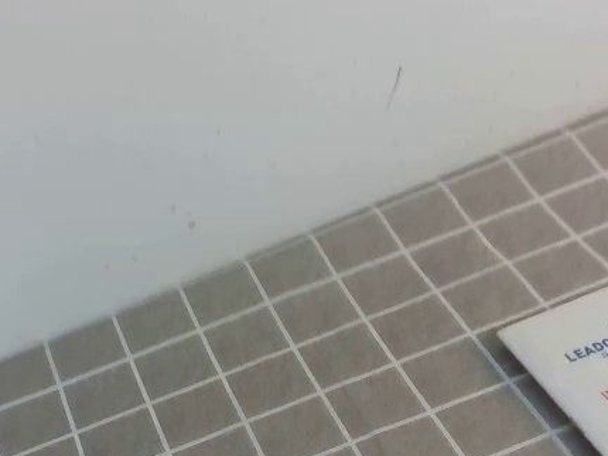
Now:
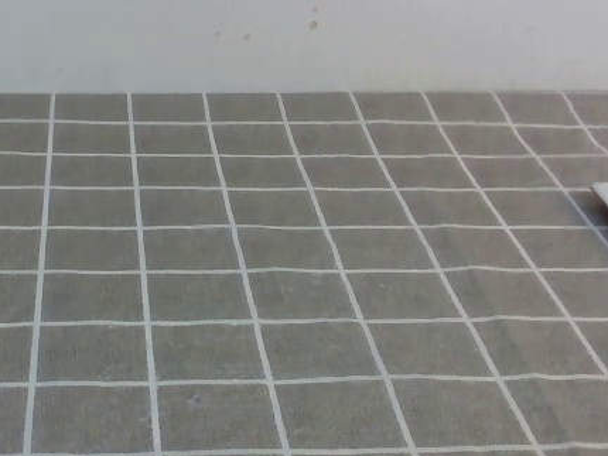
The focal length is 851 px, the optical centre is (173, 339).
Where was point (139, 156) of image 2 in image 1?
[78, 431]
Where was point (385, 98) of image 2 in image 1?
[280, 253]
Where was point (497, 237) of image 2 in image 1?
[425, 430]
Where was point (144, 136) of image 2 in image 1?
[76, 399]
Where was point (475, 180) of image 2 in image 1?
[388, 349]
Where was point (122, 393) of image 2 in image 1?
out of view
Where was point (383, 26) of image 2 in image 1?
[256, 200]
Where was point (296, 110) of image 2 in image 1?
[203, 305]
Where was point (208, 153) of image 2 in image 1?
[139, 401]
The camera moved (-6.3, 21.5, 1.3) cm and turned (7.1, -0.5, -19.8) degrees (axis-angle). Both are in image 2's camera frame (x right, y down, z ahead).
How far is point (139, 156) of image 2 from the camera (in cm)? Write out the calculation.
Same point in image 1: (78, 431)
Lens distortion: small
Without the rotation = (78, 431) rotated by (-7.1, 0.5, 19.8) degrees = (39, 500)
Parallax in y = 500 - 156 = 344 px
Pixels from centre = 500 - 339 = 161 px
Depth = (focal length * move down - pixels from centre * move ahead) / parallax = (851 * 21.5 - 161 * 1.3) / 344 = (18296.5 - 209.3) / 344 = 18087.2 / 344 = 52.6 cm
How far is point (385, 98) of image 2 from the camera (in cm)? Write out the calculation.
Same point in image 1: (280, 253)
Lens distortion: small
Without the rotation = (280, 253) rotated by (-7.1, 0.5, 19.8) degrees = (292, 399)
Parallax in y = 399 - 98 = 301 px
Pixels from centre = 399 - 339 = 60 px
Depth = (focal length * move down - pixels from centre * move ahead) / parallax = (851 * 21.5 - 60 * 1.3) / 301 = (18296.5 - 78) / 301 = 18218.5 / 301 = 60.5 cm
